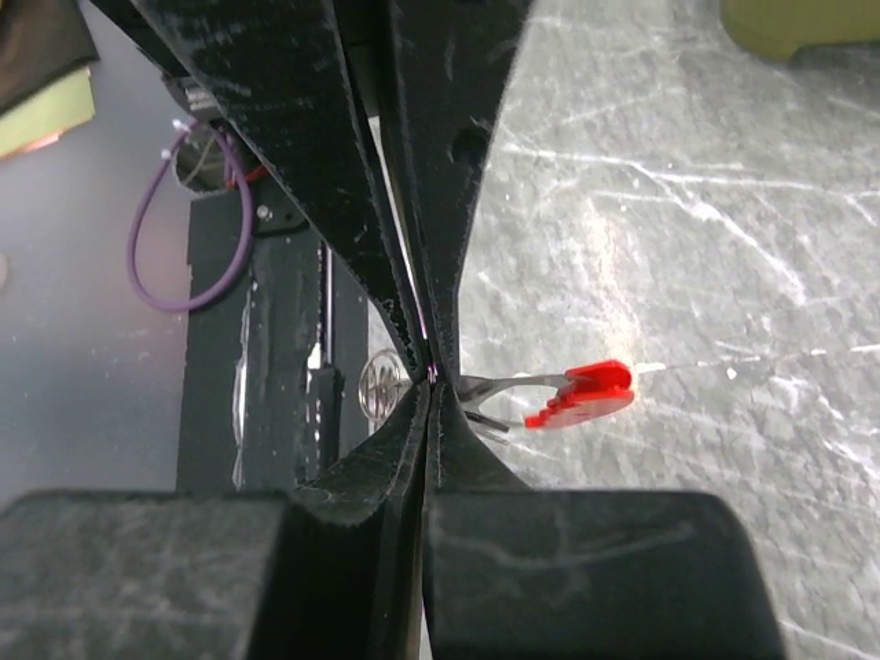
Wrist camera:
L/R of the red clip w.r.t. gripper ... right
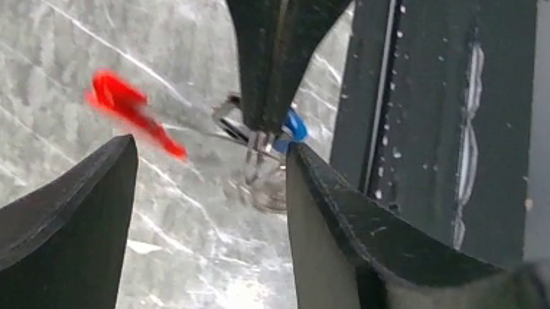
L/R of the red clip at (113,96) w.r.t. gripper ... left
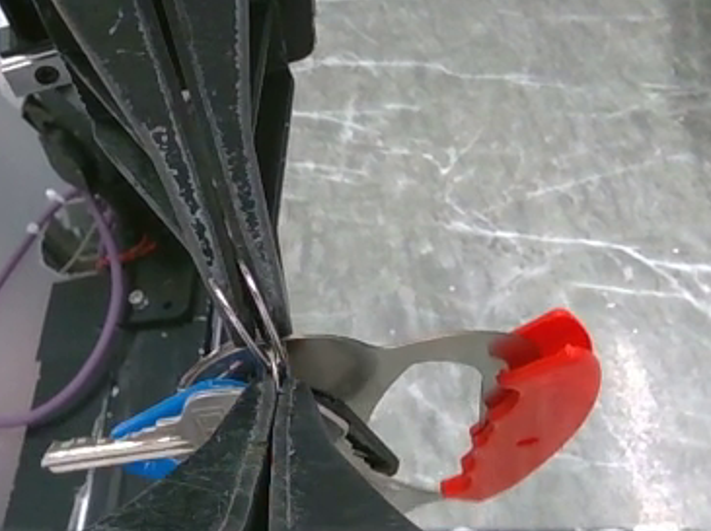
L/R of the red clip at (544,399) w.r.t. gripper ... right
